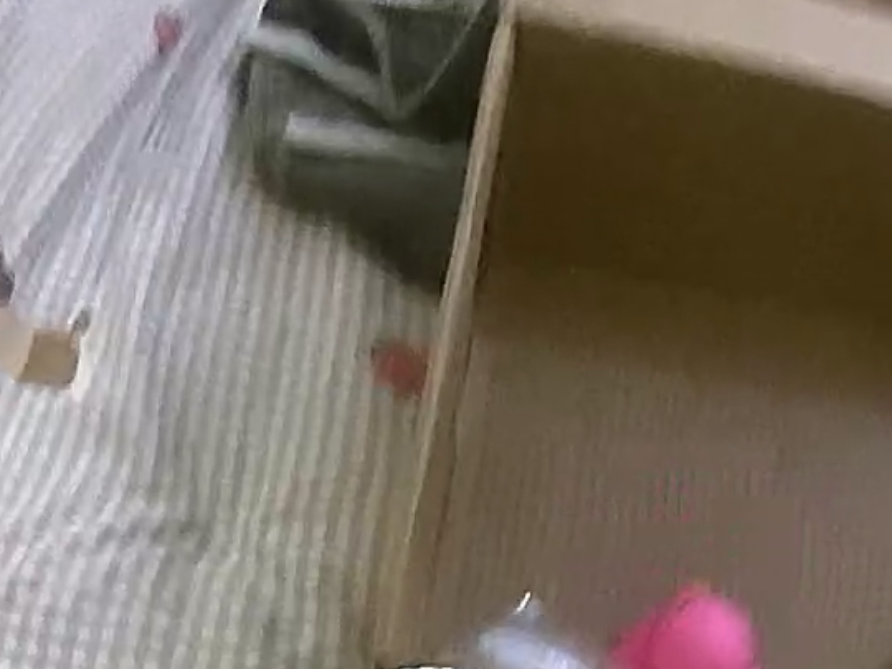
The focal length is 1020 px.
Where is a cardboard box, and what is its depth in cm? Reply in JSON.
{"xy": [856, 227], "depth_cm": 31.0}
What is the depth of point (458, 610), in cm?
28.9
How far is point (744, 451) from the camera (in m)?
0.327
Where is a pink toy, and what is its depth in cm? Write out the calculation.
Location: (691, 659)
Edges: (617, 639), (758, 661)
Apparent size = √((758 − 617)² + (661 − 639)²) = 143 px
Physical size ≈ 3.8 cm
Distance = focal length × physical size ÷ apparent size = 1020 × 3.8 ÷ 143 = 27.1 cm
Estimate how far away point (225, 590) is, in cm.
28.7
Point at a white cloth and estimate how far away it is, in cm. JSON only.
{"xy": [12, 623], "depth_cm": 26.6}
